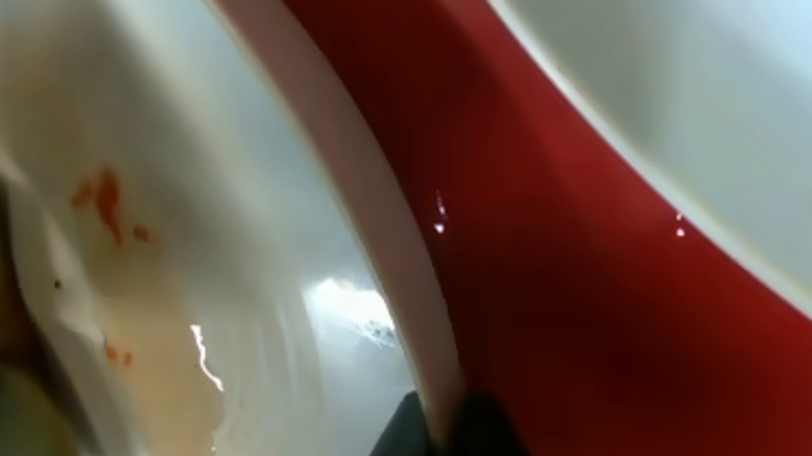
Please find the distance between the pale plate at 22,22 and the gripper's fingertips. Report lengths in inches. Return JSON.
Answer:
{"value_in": 4.2}
